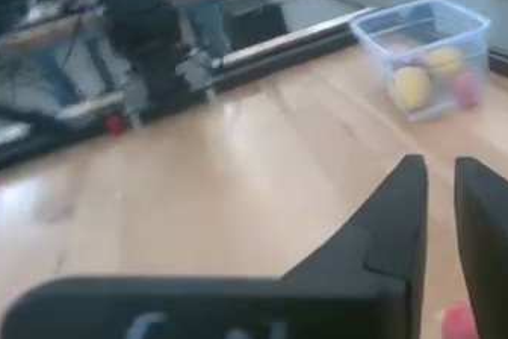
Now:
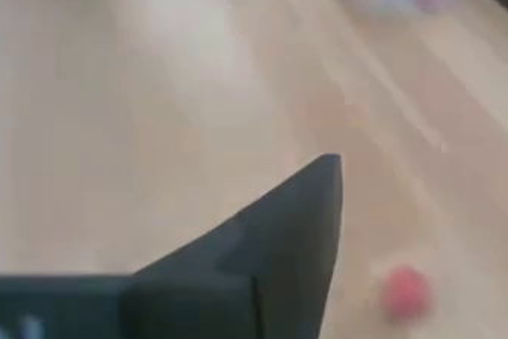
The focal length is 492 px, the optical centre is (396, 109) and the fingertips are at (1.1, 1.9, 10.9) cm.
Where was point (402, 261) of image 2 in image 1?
[462, 305]
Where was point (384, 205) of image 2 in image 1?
[441, 261]
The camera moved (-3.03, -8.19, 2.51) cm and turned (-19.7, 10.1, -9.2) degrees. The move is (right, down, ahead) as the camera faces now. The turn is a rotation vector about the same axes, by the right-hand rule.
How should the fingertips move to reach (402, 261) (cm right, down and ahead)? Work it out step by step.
Match in image 1: (462, 305)
Lens distortion: small
Without the rotation = (462, 305) rotated by (19.7, -10.1, 9.2) degrees = (356, 127)
Parallax in y = 127 - 261 = -134 px
Pixels from centre = 127 - 109 = 18 px
Depth = (focal length · move down - pixels from centre · move ahead) / parallax = (492 · (-8.19) - 18 · 2.51) / (-134) = (-4029.48 - 45.18) / (-134) = -4074.66 / (-134) = 30.4 cm
Right of the camera = (x - centre x) · depth / focal length = (402 - 396) · 30.4 / 492 = 0.4 cm
Down from the camera = (y - centre y) · depth / focal length = (261 - 109) · 30.4 / 492 = 9.4 cm
From the fingertips = (right, down, depth) - fingertips = (0.4, 9.4, 30.4) - (1.1, 1.9, 10.9) = (-0.7, 7.5, 19.5) cm
Between the fingers? no
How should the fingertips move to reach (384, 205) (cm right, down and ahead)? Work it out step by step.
Match in image 1: (441, 261)
Lens distortion: small
Without the rotation = (441, 261) rotated by (19.7, -10.1, 9.2) degrees = (343, 86)
Parallax in y = 86 - 205 = -119 px
Pixels from centre = 86 - 109 = -23 px
Depth = (focal length · move down - pixels from centre · move ahead) / parallax = (492 · (-8.19) - (-23) · 2.51) / (-119) = (-4029.48 - (-57.73)) / (-119) = -3971.75 / (-119) = 33.4 cm
Right of the camera = (x - centre x) · depth / focal length = (384 - 396) · 33.4 / 492 = -0.8 cm
Down from the camera = (y - centre y) · depth / focal length = (205 - 109) · 33.4 / 492 = 6.5 cm
From the fingertips = (right, down, depth) - fingertips = (-0.8, 6.5, 33.4) - (1.1, 1.9, 10.9) = (-1.9, 4.6, 22.5) cm
Between the fingers? no
